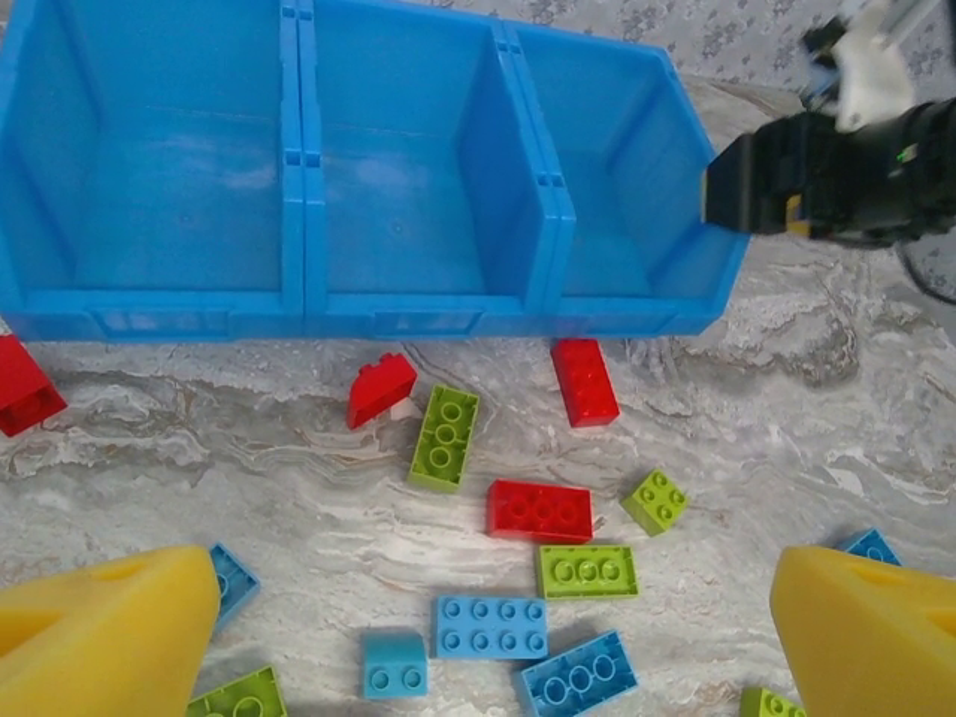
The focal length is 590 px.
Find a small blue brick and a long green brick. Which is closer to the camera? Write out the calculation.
Small blue brick: pixel (398, 662), depth ~ 29.4 cm
Long green brick: pixel (445, 436), depth ~ 37.8 cm
Depths: 29.4 < 37.8
Closer: small blue brick
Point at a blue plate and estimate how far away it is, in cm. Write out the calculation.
Pixel: (492, 626)
Endpoints: (433, 626), (547, 629)
Size in the image = sqrt((547 - 433)**2 + (629 - 626)**2) = 114 px
True size ~ 6.5 cm
Distance = focal length * true size / size in the image = 590 * 6.5 / 114 = 33.6 cm
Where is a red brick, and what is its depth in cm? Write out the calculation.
Pixel: (539, 510)
Endpoints: (486, 507), (592, 519)
Size in the image = sqrt((592 - 486)**2 + (519 - 507)**2) = 107 px
True size ~ 6.8 cm
Distance = focal length * true size / size in the image = 590 * 6.8 / 107 = 37.5 cm
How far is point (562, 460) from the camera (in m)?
0.409
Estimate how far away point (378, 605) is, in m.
0.331
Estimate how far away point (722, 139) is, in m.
0.668
